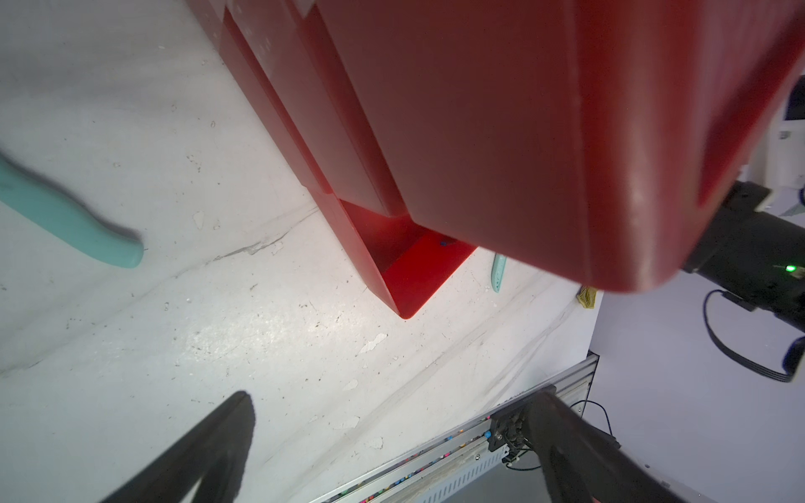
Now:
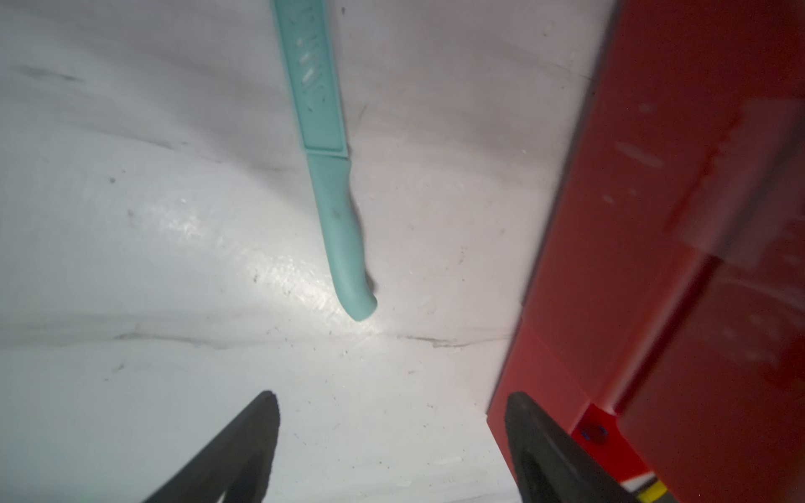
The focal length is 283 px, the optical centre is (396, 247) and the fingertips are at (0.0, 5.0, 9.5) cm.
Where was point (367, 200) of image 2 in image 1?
[47, 163]
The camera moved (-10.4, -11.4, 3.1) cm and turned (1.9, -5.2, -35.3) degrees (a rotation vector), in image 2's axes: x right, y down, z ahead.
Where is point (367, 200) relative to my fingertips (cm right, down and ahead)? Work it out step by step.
In image 1: (47, 163)
Lens distortion: small
Corrected for the turn = (47, 163) rotated by (-1.9, 5.2, 35.3) degrees = (204, 20)
Shift in y = 20 - 200 = -180 px
Pixels from centre = 20 - 247 = -227 px
Depth = (focal length × move down - pixels from centre × move ahead) / shift = (283 × (-11.4) - (-227) × 3.1) / (-180) = (-3226.2 - (-703.7)) / (-180) = -2522.5 / (-180) = 14.0 cm
Right of the camera = (x - centre x) × depth / focal length = (367 - 396) × 14.0 / 283 = -1.4 cm
Down from the camera = (y - centre y) × depth / focal length = (200 - 247) × 14.0 / 283 = -2.3 cm
Offset = (right, down, depth) - fingertips = (-1.4, -2.3, 14.0) - (0.0, 5.0, 9.5) = (-1.4, -7.3, 4.5) cm
Between the fingers? no
